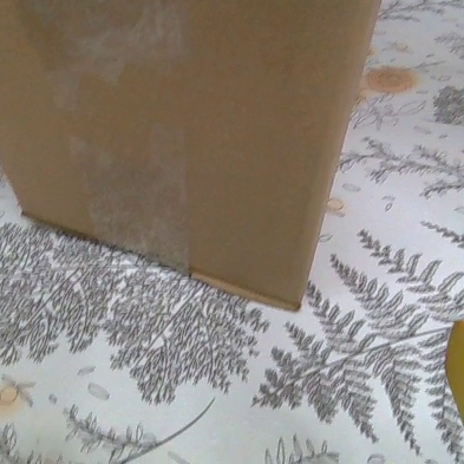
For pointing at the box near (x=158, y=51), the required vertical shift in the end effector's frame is up.
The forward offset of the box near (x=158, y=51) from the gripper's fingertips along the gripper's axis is 5 cm.
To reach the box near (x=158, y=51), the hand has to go left.
